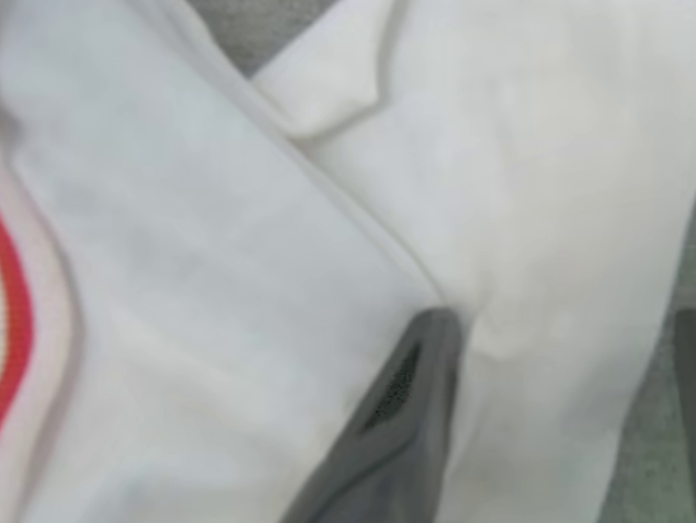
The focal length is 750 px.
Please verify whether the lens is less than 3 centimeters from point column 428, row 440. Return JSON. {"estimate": false}
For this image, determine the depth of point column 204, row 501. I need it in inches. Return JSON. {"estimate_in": 3.9}
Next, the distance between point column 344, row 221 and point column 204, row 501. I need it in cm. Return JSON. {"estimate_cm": 4.0}
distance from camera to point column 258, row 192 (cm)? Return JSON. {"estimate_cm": 9.9}
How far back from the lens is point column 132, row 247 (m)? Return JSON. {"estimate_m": 0.103}
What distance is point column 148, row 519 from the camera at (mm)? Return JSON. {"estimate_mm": 101}
